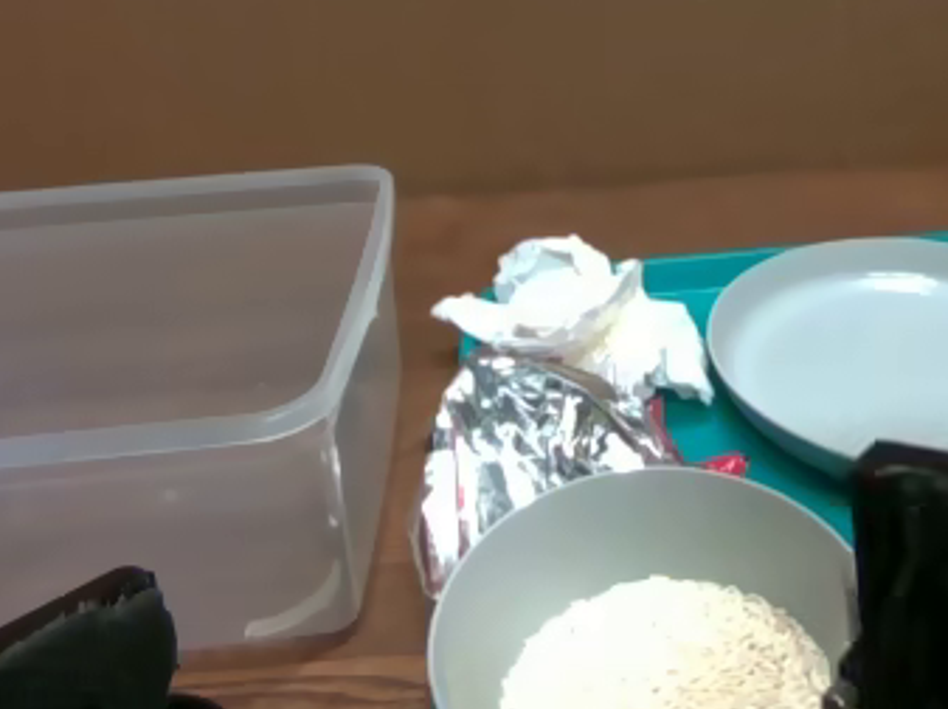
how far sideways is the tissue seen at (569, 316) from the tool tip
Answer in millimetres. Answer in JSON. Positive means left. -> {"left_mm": 17}
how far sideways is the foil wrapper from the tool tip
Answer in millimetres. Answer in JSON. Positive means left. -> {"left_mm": 25}
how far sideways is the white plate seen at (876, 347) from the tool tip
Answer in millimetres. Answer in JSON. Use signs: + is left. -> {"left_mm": -125}
